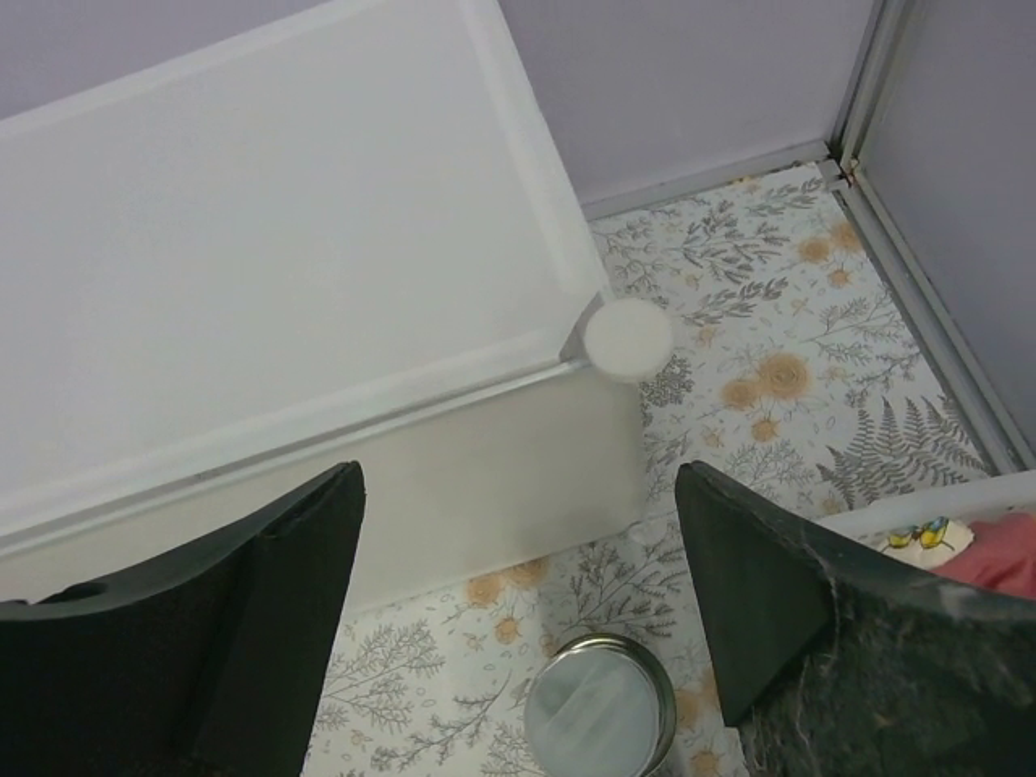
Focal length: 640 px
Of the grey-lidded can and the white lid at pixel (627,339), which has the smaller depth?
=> The white lid
